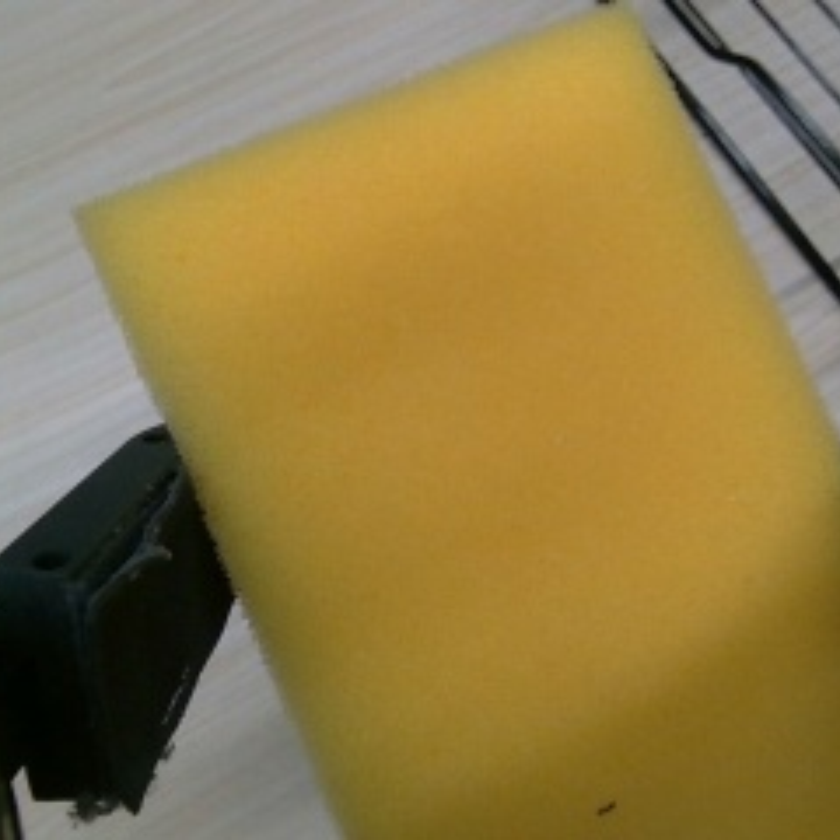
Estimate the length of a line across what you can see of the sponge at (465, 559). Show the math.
Physical span ≈ 6.7 cm
Edges: (263, 649), (820, 404)
Span in the image = √((820 − 263)² + (649 − 404)²) = 609 px
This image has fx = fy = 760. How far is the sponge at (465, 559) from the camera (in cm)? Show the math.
Distance from the camera = focal length × physical span ÷ span in the image = 760 × 6.7 ÷ 609 = 8.4 cm
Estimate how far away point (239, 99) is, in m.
0.270
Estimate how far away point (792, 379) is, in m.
0.085
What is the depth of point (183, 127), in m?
0.266
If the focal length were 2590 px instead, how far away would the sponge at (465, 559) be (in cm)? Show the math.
Distance from the camera = focal length × physical span ÷ span in the image = 2590 × 6.7 ÷ 609 = 28.5 cm
